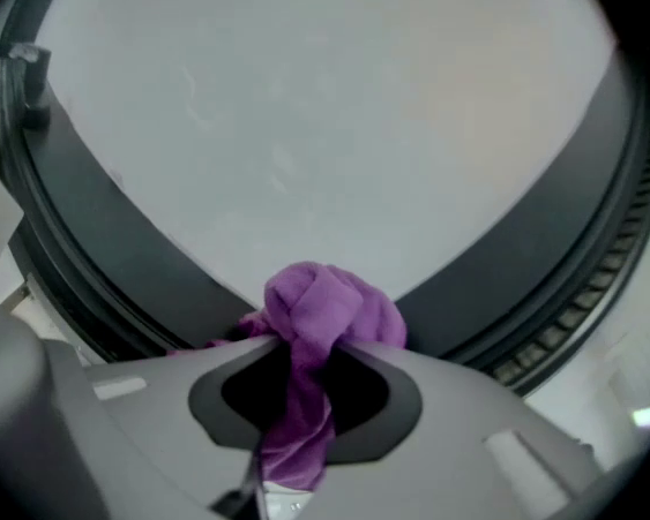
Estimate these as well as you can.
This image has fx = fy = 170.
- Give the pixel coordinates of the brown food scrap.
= Not in frame.
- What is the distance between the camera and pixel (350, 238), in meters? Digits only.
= 0.127
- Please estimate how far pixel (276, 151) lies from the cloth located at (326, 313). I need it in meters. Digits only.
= 0.100
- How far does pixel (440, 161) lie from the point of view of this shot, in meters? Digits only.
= 0.099
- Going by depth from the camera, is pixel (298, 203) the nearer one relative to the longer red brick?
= No longer red brick in view.
